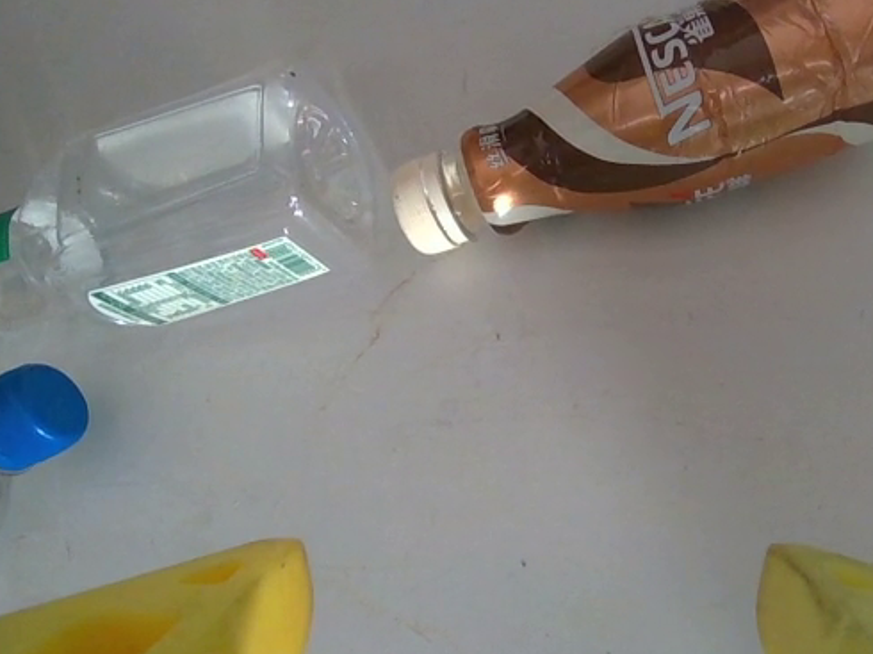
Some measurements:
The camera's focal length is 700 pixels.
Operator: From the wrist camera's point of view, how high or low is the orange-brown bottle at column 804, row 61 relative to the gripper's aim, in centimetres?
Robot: 5.2 up
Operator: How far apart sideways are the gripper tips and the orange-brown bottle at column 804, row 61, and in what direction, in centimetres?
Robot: 7.3 to the right
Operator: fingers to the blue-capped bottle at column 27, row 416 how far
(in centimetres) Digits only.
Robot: 19.6
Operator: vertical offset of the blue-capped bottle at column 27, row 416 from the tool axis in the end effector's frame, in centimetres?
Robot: 4.8 down
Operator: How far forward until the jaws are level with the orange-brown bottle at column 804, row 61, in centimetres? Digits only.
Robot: 13.2
